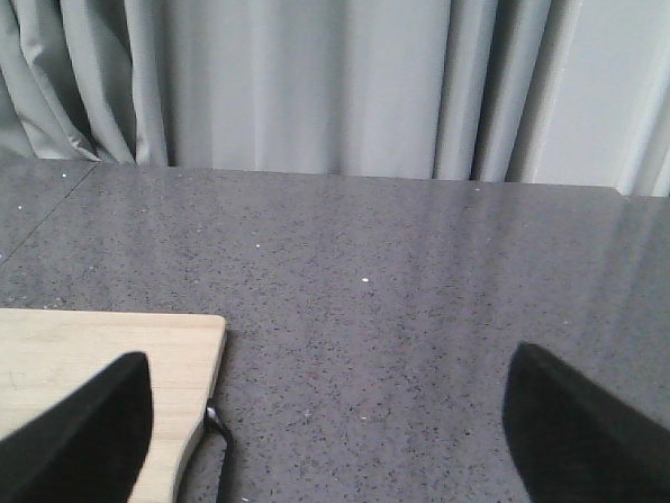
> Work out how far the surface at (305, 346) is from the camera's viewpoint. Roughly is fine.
around 0.43 meters
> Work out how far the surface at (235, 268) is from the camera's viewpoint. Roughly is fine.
around 0.52 meters
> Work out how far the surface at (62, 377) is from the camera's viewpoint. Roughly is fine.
around 0.36 meters
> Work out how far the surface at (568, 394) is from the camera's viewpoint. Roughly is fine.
around 0.09 meters
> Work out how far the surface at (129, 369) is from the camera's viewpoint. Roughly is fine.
around 0.10 meters
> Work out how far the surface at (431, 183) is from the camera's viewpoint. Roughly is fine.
around 0.72 meters
